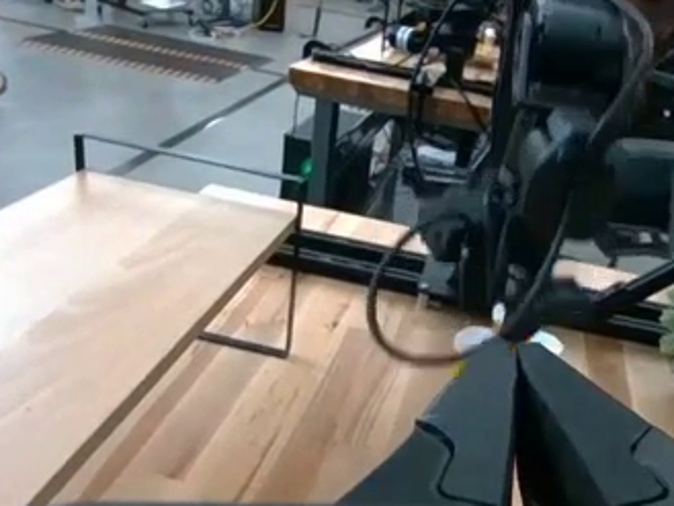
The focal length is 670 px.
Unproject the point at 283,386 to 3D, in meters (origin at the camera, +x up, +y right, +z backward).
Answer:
(-0.120, -0.045, -0.618)

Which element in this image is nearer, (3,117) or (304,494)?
(304,494)

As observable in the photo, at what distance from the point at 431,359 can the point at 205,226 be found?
26.2 cm

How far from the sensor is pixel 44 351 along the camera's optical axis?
0.401m

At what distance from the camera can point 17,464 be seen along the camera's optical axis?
328 millimetres

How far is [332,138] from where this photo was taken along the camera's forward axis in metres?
1.989

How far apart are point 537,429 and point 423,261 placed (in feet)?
2.449

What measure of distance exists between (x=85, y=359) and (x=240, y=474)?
18.0 centimetres

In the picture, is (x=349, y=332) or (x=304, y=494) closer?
(x=304, y=494)

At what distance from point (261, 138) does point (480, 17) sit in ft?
7.212

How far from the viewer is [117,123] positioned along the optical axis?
12.371 feet

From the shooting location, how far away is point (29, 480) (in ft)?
1.050

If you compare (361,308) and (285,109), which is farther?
(285,109)

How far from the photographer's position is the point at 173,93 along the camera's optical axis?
4356 millimetres

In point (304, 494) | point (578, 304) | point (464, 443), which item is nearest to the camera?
point (464, 443)

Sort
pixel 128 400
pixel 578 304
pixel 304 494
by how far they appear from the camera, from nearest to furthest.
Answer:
pixel 128 400, pixel 304 494, pixel 578 304

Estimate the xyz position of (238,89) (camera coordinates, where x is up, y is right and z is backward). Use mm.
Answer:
(1079, -620, -4571)

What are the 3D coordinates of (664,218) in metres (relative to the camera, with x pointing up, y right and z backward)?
(0.022, 0.207, -0.392)

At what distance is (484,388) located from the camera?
0.082 metres

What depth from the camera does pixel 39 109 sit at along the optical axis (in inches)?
150.47

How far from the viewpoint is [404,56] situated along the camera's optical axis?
1.950 meters

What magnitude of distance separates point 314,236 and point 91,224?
350 mm

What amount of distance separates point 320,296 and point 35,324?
0.373m
